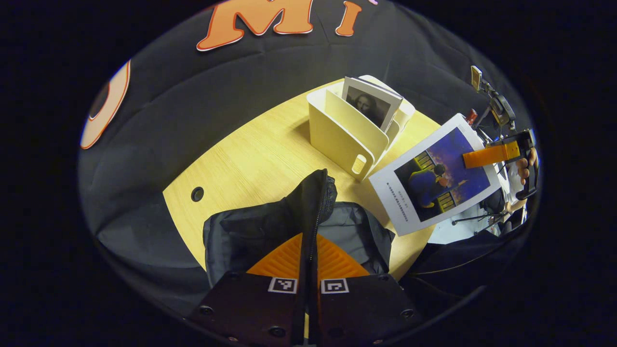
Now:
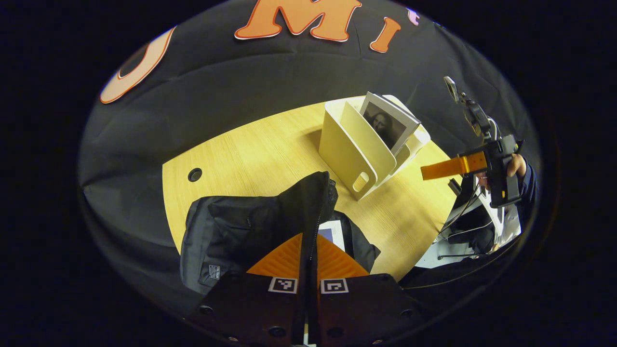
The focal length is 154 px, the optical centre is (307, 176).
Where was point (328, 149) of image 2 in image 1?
[320, 139]
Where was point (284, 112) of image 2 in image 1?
[266, 112]
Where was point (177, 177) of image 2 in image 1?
[181, 200]
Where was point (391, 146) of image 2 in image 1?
[380, 124]
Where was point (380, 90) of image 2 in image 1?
[356, 72]
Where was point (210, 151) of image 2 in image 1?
[205, 166]
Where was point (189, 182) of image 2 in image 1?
[194, 203]
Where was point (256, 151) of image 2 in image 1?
[250, 156]
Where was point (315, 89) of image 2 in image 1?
[291, 83]
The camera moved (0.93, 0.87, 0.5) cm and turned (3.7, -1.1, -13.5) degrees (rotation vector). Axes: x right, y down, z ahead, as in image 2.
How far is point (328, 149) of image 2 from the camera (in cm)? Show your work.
Same point in image 1: (320, 139)
Lens distortion: small
Without the rotation = (320, 139) rotated by (-3.7, 1.1, 13.5) degrees = (330, 154)
Shift in y = 154 − 149 = 5 px, too small to triangulate
Estimated depth ≈ 42.8 cm
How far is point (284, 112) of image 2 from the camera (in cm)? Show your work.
Same point in image 1: (266, 112)
Lens distortion: too large to triangulate
Estimated depth ≈ 59.6 cm
